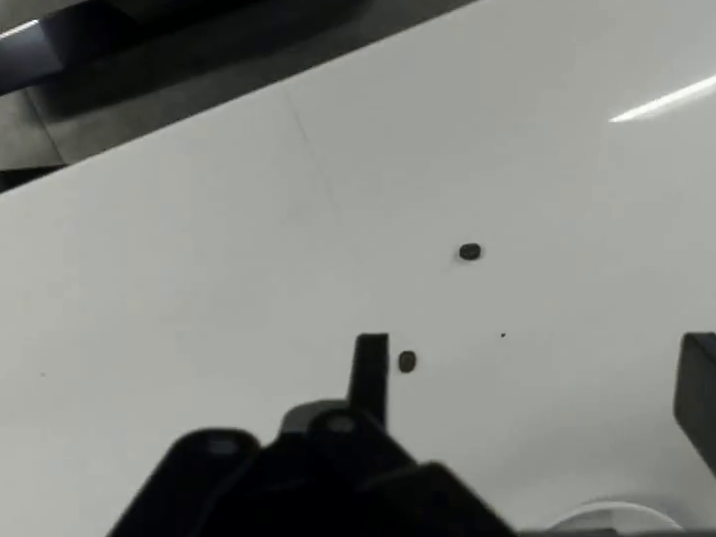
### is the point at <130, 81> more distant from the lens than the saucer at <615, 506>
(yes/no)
yes

